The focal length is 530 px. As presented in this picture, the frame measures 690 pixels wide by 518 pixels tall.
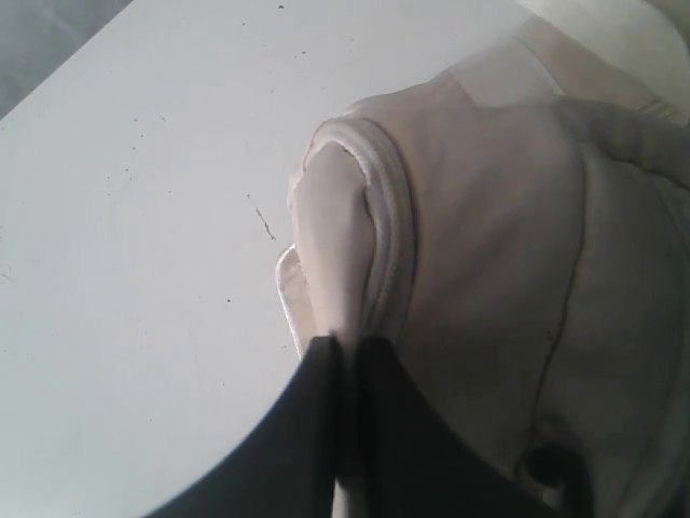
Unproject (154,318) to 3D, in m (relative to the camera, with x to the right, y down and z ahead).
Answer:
(-0.136, 0.060, 0.384)

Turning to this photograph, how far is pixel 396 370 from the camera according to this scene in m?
0.098

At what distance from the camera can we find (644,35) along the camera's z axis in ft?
0.896

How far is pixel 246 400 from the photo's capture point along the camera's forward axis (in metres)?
0.339

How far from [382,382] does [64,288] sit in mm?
405

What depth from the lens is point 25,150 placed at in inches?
19.21

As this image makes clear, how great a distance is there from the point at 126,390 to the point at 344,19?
0.305m

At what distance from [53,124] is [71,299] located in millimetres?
168

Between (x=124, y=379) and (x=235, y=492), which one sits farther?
(x=124, y=379)

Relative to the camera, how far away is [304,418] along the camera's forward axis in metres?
0.083

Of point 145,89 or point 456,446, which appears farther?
point 145,89

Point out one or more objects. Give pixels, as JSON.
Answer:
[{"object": "cream duffel bag", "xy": [484, 217]}]

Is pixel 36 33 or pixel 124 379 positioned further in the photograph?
pixel 36 33

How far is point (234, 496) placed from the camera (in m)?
0.063

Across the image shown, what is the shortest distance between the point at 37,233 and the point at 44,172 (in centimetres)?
5.6

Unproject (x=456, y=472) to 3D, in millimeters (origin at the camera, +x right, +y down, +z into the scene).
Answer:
(15, 30, 69)

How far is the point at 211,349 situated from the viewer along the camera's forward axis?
359 millimetres

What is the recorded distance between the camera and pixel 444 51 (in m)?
0.346
